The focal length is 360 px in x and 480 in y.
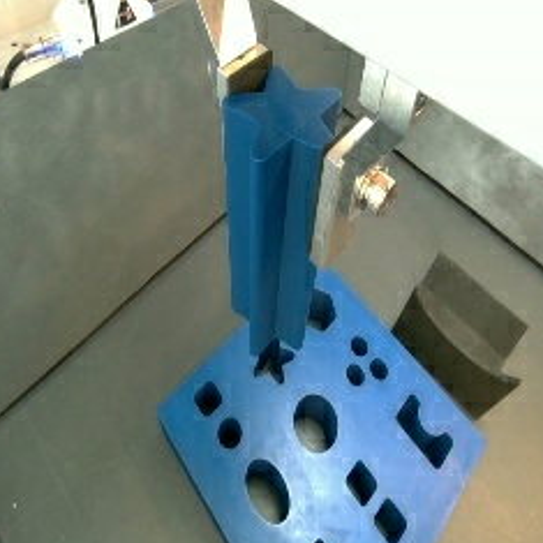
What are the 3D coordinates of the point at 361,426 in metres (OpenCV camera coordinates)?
(0.086, 0.111, 0.348)

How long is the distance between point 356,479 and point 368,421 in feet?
0.145

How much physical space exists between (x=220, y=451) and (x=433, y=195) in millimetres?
449

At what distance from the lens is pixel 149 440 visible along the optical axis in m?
0.370

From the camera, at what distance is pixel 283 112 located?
129mm

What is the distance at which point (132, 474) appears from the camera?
0.354 meters

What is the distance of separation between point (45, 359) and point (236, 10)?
375 millimetres

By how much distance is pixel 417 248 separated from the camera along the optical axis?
0.524 m

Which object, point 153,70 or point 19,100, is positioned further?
point 153,70

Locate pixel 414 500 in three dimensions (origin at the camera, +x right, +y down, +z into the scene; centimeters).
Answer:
(12.7, 15.3, 32.2)

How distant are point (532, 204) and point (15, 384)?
671 millimetres

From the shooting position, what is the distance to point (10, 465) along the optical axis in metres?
0.346

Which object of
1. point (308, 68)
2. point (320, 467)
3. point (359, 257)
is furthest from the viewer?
point (308, 68)

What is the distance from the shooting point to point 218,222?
51.4 cm

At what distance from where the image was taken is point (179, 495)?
0.349 m

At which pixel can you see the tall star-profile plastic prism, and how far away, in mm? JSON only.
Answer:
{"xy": [273, 232], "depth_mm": 138}

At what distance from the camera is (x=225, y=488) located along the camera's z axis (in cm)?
31.1

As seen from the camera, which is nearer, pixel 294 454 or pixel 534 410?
pixel 294 454
